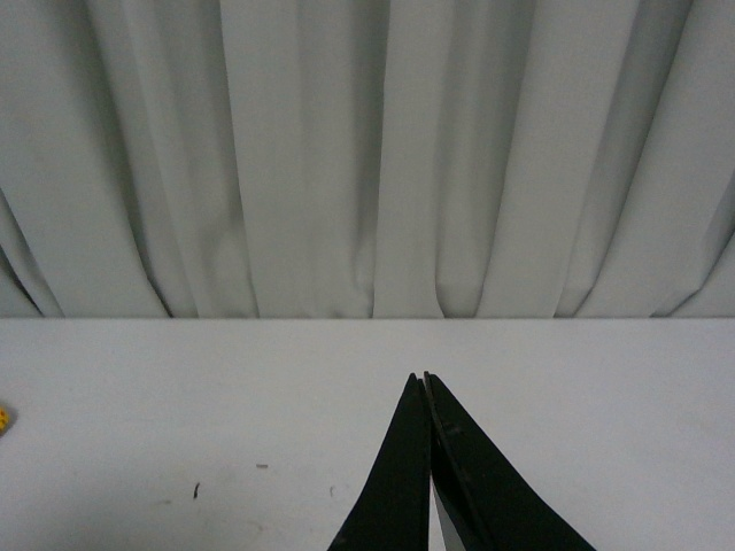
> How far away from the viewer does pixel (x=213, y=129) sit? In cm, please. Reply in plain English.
Seen from the camera, pixel (x=213, y=129) lies at a depth of 45 centimetres.
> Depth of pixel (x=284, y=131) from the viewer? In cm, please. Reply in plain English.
Along the camera's viewing axis, pixel (x=284, y=131) is 43 centimetres out.
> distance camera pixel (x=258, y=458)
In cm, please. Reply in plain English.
In camera coordinates, pixel (x=258, y=458) has a depth of 41 centimetres.
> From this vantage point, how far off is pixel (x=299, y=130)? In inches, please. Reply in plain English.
Pixel (x=299, y=130) appears at a camera distance of 17 inches.
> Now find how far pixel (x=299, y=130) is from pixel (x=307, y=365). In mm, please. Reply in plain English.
Measured point to point, pixel (x=307, y=365) and pixel (x=299, y=130) are 250 millimetres apart.
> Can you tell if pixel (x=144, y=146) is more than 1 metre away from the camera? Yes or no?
no
